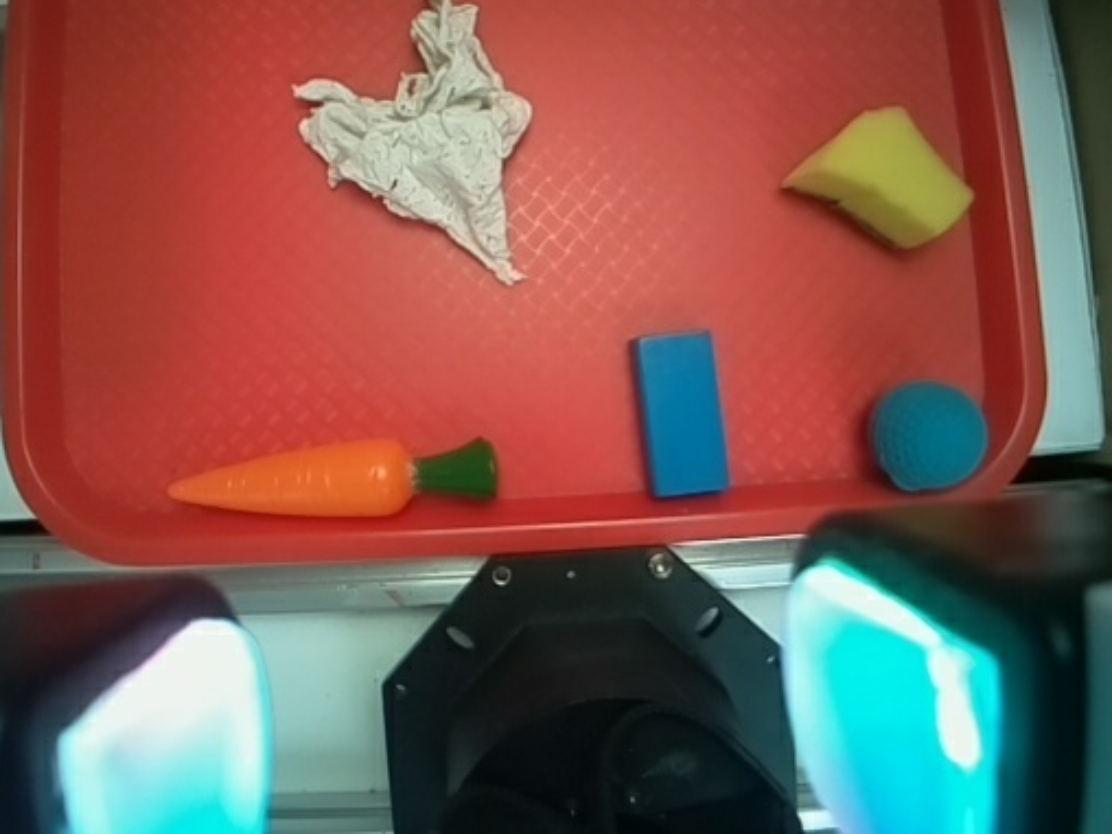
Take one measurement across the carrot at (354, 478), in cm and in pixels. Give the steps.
Actual size: about 12.3 cm
Edge pixels: (176, 482), (497, 476)
Size in the image = sqrt((497 - 176)^2 + (482 - 476)^2) = 321 px
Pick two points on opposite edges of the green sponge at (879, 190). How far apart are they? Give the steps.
Actual size: about 5.5 cm
Edge pixels: (835, 137), (923, 243)
Size in the image = sqrt((923 - 835)^2 + (243 - 137)^2) = 138 px
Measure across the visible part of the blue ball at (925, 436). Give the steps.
Actual size: about 4.4 cm
Edge pixels: (870, 436), (988, 436)
Size in the image = 988 - 870 = 118 px
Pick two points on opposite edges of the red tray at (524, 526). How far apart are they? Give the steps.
Actual size: about 41.0 cm
Edge pixels: (1, 204), (1020, 171)
Size in the image = sqrt((1020 - 1)^2 + (204 - 171)^2) = 1020 px
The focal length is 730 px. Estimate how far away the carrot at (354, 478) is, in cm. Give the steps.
Distance = focal length * actual size / size in the image = 730 * 12.3 / 321 = 28.0 cm
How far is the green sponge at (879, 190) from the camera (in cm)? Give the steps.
Distance = focal length * actual size / size in the image = 730 * 5.5 / 138 = 29.1 cm
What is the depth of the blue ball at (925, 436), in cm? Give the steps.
Distance = focal length * actual size / size in the image = 730 * 4.4 / 118 = 27.2 cm
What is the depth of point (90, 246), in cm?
28.2
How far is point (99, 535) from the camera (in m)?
0.263
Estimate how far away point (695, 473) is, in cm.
27.3
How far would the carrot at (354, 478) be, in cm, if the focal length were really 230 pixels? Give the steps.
Distance = focal length * actual size / size in the image = 230 * 12.3 / 321 = 8.8 cm
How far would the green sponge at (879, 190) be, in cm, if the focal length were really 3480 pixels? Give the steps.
Distance = focal length * actual size / size in the image = 3480 * 5.5 / 138 = 138.7 cm
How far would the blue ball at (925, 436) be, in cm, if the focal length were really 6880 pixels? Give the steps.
Distance = focal length * actual size / size in the image = 6880 * 4.4 / 118 = 256.5 cm
